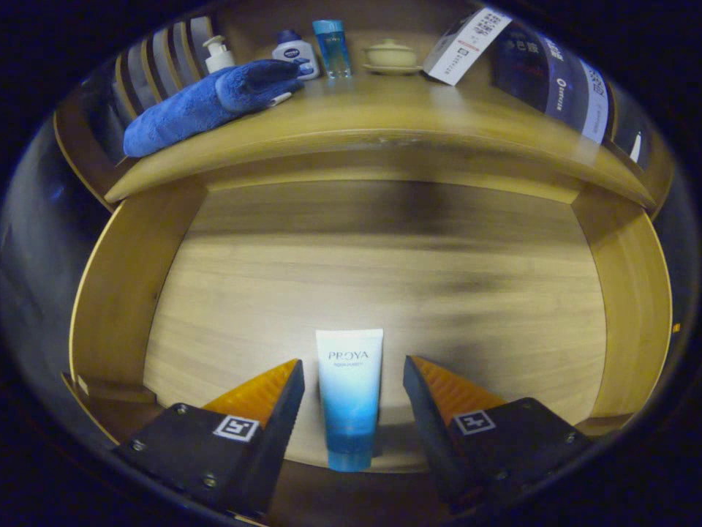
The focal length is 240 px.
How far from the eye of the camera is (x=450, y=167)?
221 mm

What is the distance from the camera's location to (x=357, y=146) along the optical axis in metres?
0.10

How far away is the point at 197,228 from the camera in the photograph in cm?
25.6

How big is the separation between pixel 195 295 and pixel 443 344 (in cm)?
23.7

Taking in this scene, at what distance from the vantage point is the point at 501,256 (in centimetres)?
19.2

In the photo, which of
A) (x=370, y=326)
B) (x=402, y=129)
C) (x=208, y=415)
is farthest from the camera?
(x=370, y=326)

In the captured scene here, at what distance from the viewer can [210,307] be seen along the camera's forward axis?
7.83 inches

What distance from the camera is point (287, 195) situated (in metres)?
0.26

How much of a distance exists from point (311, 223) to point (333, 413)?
0.19m

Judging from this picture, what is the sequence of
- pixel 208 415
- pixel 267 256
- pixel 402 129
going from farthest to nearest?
pixel 267 256 → pixel 402 129 → pixel 208 415

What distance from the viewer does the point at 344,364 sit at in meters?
0.15

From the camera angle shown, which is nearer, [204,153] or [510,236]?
[204,153]

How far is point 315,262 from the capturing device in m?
0.21

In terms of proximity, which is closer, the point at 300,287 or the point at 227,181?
the point at 300,287

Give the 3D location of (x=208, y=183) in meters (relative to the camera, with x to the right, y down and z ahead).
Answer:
(-0.200, -0.131, 0.276)

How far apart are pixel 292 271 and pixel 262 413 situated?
0.15 meters

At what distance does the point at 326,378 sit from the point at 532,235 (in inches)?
9.82

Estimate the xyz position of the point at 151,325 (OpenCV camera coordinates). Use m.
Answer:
(-0.227, 0.077, 0.192)

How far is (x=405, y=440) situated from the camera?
4.99 inches

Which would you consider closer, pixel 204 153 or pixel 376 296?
pixel 204 153

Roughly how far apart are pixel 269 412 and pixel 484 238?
0.23 meters

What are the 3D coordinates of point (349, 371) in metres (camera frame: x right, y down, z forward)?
(-0.001, 0.084, 0.147)

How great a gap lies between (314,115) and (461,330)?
8.08 inches
